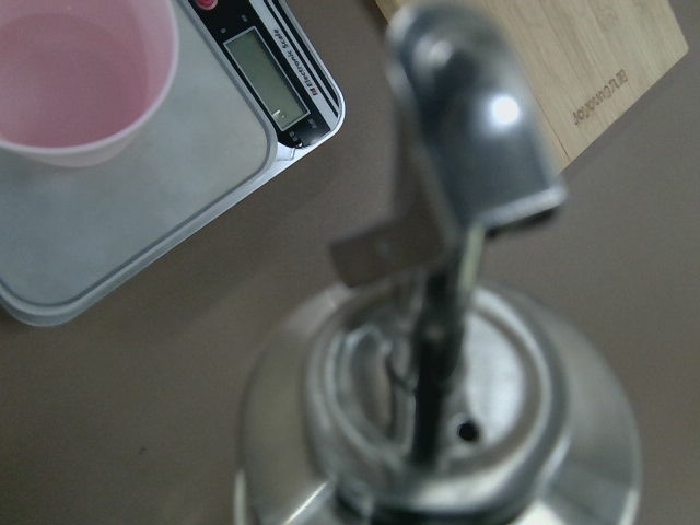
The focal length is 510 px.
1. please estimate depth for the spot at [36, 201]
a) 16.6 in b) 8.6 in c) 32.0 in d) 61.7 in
b
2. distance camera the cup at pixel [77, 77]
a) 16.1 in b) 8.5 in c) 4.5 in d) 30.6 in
b
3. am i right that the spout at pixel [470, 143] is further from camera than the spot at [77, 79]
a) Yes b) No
b
